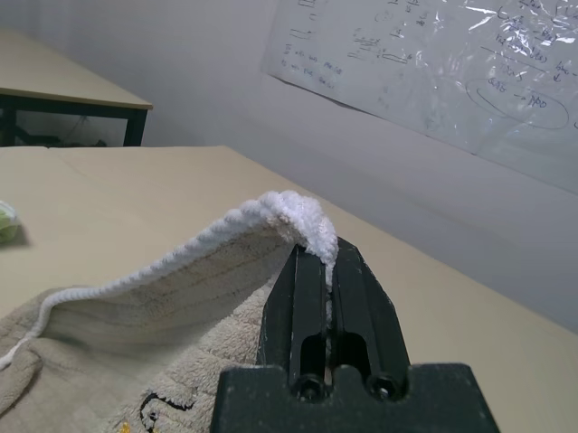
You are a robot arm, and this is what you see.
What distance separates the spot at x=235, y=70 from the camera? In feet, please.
5.0 ft
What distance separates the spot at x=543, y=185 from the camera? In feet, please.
3.4 ft
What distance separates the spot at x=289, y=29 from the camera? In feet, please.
4.5 ft
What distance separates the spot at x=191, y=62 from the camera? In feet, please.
5.4 ft
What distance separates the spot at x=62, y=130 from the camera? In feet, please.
6.7 ft
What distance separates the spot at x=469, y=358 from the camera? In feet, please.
1.9 ft
